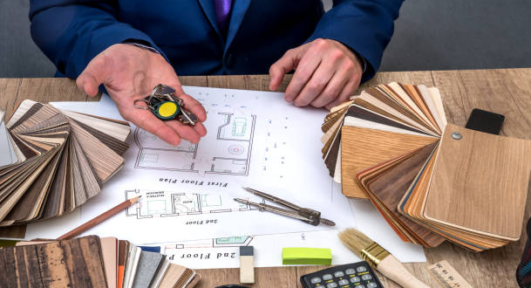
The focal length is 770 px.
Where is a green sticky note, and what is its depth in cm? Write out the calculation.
Pixel: (307, 256)
Opposite edges: (282, 256), (331, 257)
Apparent size = √((331 - 282)² + (257 - 256)²) = 49 px
Actual size ≈ 5.3 cm
Depth = focal length × actual size / apparent size = 770 × 5.3 / 49 = 83.3 cm
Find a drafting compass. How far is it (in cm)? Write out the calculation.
Pixel: (289, 212)
Opposite edges: (234, 198), (335, 224)
Apparent size = √((335 - 234)² + (224 - 198)²) = 104 px
Actual size ≈ 11.8 cm
Depth = focal length × actual size / apparent size = 770 × 11.8 / 104 = 87.4 cm
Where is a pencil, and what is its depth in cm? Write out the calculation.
Pixel: (98, 219)
Opposite edges: (57, 239), (139, 196)
Apparent size = √((139 - 57)² + (239 - 196)²) = 93 px
Actual size ≈ 10.4 cm
Depth = focal length × actual size / apparent size = 770 × 10.4 / 93 = 86.1 cm
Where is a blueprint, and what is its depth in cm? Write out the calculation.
Pixel: (207, 195)
Opposite edges: (33, 223), (420, 248)
Apparent size = √((420 - 33)² + (248 - 223)²) = 388 px
Actual size ≈ 45.1 cm
Depth = focal length × actual size / apparent size = 770 × 45.1 / 388 = 89.5 cm
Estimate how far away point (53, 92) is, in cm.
102.8
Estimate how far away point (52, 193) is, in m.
0.866
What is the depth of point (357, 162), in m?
0.881
